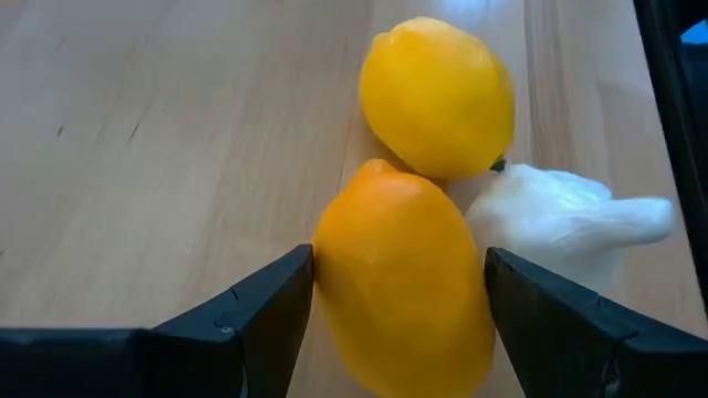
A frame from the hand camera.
**Question:** Does the hand's line of travel pass the garlic bulb at (564, 221) at a distance of 2 centimeters or less?
(A) No
(B) Yes
**Answer:** A

**Question:** Give me the in-plane correction for aiming the gripper at the yellow lemon at (441, 94).
(A) right by 2 centimeters; down by 5 centimeters
(B) right by 2 centimeters; up by 5 centimeters
**Answer:** B

**Question:** Compute the depth of the orange lemon at (404, 275) in camera coordinates.
(A) 5 centimeters
(B) 2 centimeters
(C) 10 centimeters
**Answer:** C

**Question:** Along the approach direction, how far is the yellow lemon at (441, 94) past the fingertips?
(A) 6 centimeters
(B) 3 centimeters
**Answer:** B

